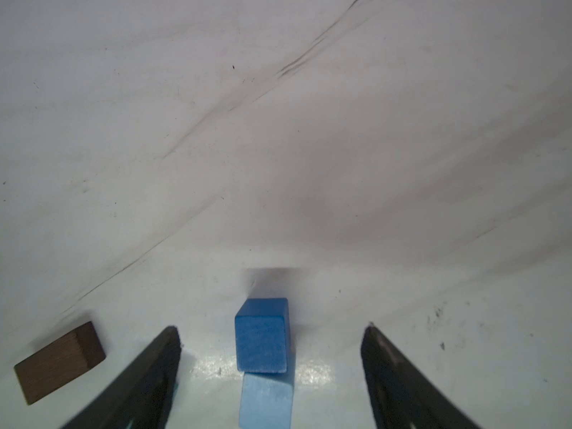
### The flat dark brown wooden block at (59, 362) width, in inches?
About 1.2 inches.

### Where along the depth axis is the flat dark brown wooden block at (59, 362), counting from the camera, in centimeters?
17.4 centimeters.

